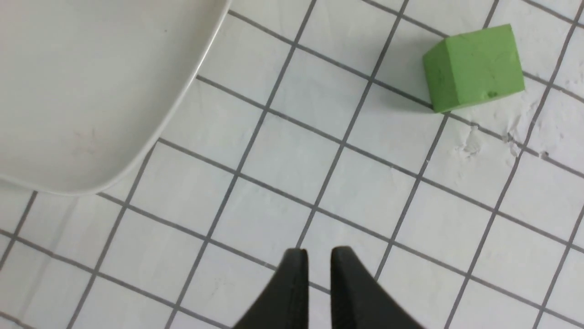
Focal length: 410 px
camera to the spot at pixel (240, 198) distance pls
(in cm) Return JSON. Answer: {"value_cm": 23.5}
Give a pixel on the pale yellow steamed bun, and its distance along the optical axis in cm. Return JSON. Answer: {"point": null, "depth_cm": null}
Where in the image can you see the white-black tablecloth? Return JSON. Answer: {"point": [365, 192]}
